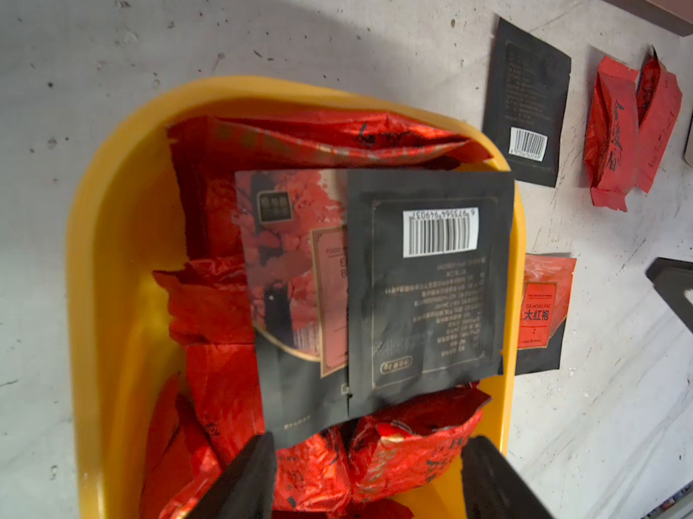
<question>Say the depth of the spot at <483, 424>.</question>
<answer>169 millimetres</answer>
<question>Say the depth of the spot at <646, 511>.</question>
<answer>391 millimetres</answer>
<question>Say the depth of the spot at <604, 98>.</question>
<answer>237 millimetres</answer>
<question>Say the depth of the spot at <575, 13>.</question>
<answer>235 millimetres</answer>
